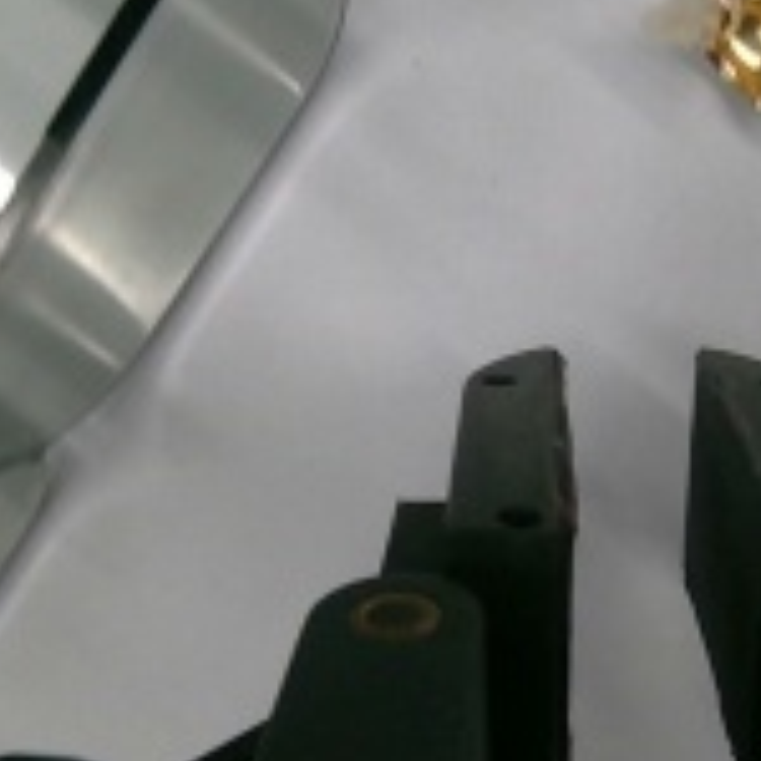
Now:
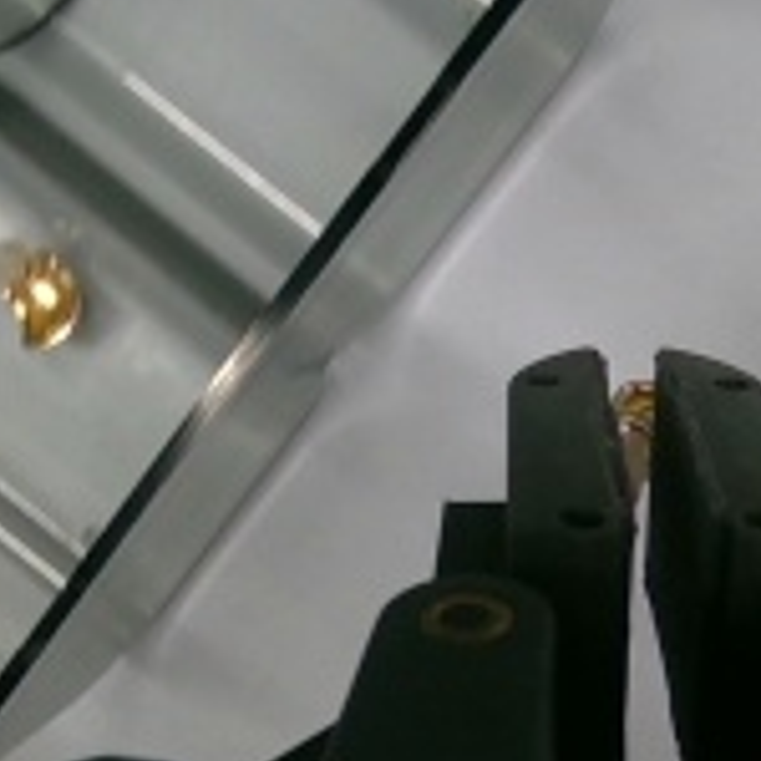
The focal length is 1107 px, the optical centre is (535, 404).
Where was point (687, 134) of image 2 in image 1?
[460, 157]
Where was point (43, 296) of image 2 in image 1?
out of view
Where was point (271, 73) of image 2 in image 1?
out of view
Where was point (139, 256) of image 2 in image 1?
out of view
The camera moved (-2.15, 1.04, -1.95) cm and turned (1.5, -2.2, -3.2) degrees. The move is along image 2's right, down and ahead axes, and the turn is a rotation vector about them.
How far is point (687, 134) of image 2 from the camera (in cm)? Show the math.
Same point in image 1: (460, 157)
Lens distortion: small
Without the rotation = (460, 157) rotated by (-1.5, 2.2, 3.2) degrees = (516, 185)
Parallax in x = 516 - 687 = -171 px
Pixels from centre = 516 - 535 = -19 px
Depth = (focal length * move right - pixels from centre * move ahead) / parallax = (1107 * (-2.15) - (-19) * (-1.95)) / (-171) = (-2380.05 - 37.05) / (-171) = -2417.1 / (-171) = 14.1 cm
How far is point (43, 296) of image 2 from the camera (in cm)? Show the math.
Same point in image 1: out of view, so can't triangulate
Depth: about 14.8 cm
